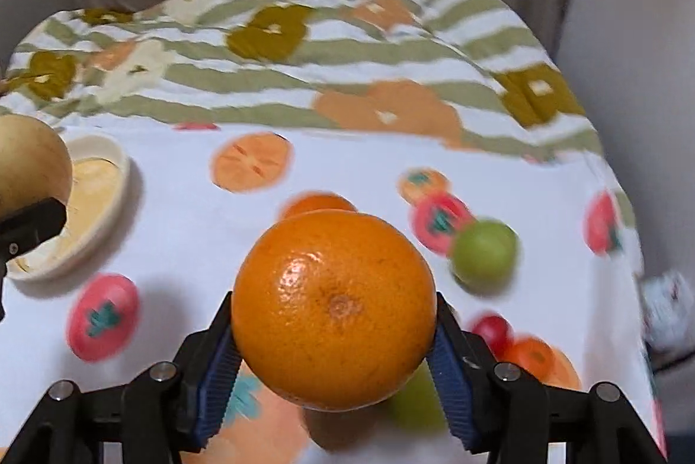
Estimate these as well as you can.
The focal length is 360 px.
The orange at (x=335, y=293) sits 8.4 cm from the camera.
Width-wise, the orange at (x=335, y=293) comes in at 5.4 cm.
